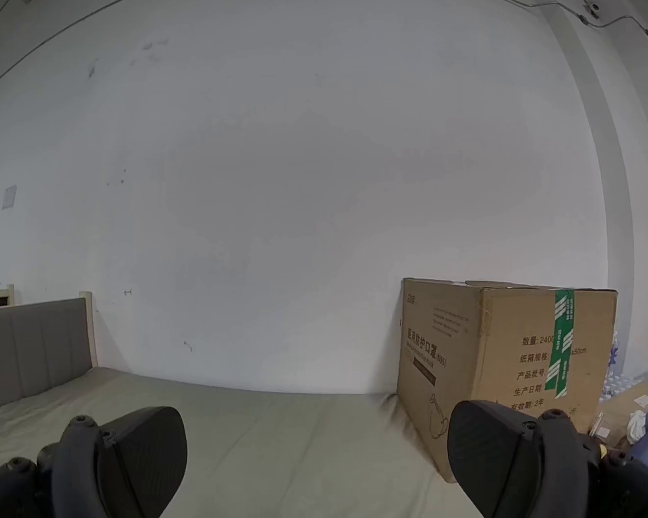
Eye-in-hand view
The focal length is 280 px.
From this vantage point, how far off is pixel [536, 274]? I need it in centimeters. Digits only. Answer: 113
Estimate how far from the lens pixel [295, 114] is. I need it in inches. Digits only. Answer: 46
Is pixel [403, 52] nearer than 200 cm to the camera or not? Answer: Yes.
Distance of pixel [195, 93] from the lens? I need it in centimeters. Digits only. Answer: 117
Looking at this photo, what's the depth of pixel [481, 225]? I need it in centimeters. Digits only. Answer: 114
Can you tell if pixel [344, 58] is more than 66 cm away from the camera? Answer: Yes.
